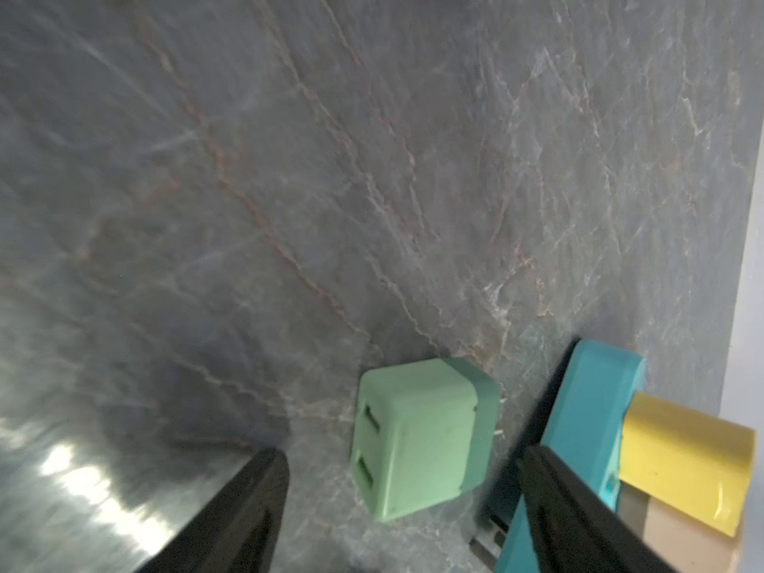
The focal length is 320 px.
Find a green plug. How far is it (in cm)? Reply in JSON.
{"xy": [420, 440], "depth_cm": 9.9}
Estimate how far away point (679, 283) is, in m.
0.248
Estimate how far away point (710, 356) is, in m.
0.339
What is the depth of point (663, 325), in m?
0.250
